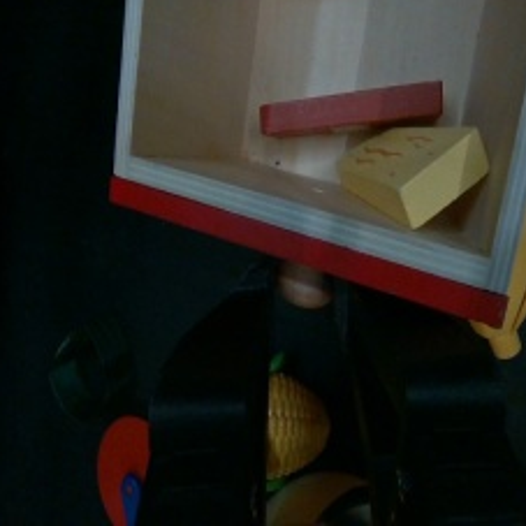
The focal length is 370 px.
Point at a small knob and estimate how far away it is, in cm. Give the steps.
Location: (302, 288)
Opposite edges: (278, 281), (330, 291)
Apparent span = sqrt((330 - 278)**2 + (291 - 281)**2) = 53 px
Real span ~ 1.8 cm
Depth = focal length * real span / apparent span = 370 * 1.8 / 53 = 12.6 cm
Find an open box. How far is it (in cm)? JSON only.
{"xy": [309, 35], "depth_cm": 15.1}
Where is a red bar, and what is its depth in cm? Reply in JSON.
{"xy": [353, 112], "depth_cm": 13.3}
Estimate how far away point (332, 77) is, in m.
0.149
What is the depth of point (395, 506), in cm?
8.5
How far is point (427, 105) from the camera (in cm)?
12.6
